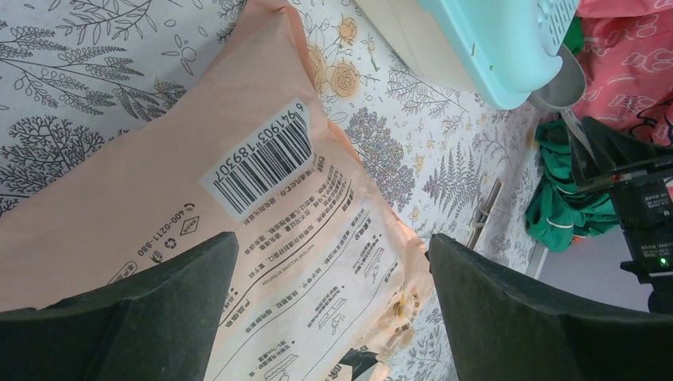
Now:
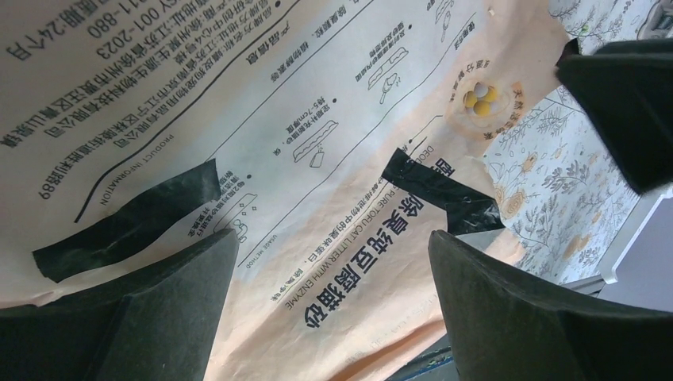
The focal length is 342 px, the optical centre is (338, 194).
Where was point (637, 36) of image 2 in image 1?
[469, 225]
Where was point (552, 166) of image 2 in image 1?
[430, 308]
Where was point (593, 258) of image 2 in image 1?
hidden
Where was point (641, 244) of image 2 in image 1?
hidden
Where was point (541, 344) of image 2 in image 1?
on the gripper
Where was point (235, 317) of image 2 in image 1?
out of view
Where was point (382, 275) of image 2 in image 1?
out of view
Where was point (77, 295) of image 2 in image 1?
on the gripper
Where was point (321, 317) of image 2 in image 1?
out of view
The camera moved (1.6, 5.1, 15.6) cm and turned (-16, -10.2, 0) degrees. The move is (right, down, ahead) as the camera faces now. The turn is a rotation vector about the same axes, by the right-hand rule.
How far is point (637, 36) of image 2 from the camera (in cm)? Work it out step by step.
Match in image 1: (469, 225)
Lens distortion: small
Without the rotation = (469, 225) rotated by (16, 10.2, 0) degrees = (548, 127)
Parallax in y = 127 - 36 = 91 px
Pixels from centre = 127 - 194 = -67 px
Depth = (focal length × move down - pixels from centre × move ahead) / parallax = (342 × 5.1 - (-67) × 15.6) / 91 = (1744.2 - (-1045.2)) / 91 = 2789.4 / 91 = 30.7 cm
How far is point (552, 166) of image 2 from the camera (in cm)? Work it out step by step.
Match in image 1: (430, 308)
Lens distortion: small
Without the rotation = (430, 308) rotated by (16, 10.2, 0) degrees = (493, 212)
Parallax in x = 493 - 552 = -59 px
Pixels from centre = 493 - 338 = 155 px
Depth = (focal length × move right - pixels from centre × move ahead) / parallax = (342 × 1.6 - 155 × 15.6) / (-59) = (547.2 - 2418) / (-59) = -1870.8 / (-59) = 31.7 cm
